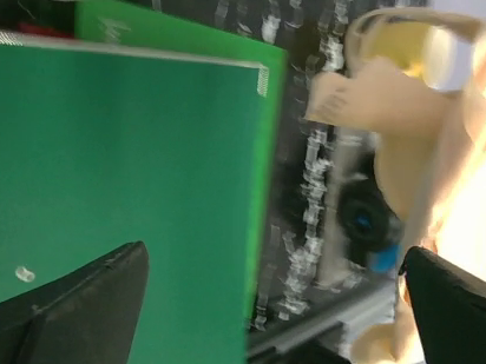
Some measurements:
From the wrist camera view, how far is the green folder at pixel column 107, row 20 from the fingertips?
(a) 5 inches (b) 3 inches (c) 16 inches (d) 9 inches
(d) 9 inches
